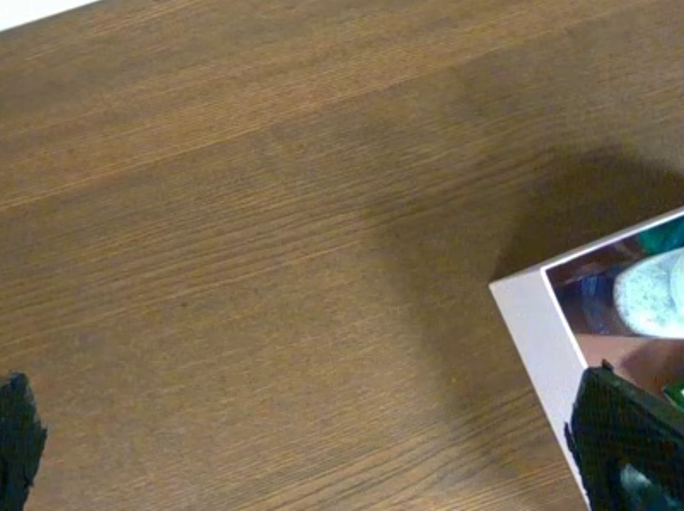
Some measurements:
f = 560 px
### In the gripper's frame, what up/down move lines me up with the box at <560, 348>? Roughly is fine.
down 13 cm

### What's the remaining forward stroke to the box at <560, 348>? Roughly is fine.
about 17 cm

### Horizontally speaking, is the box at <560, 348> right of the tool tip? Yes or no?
yes

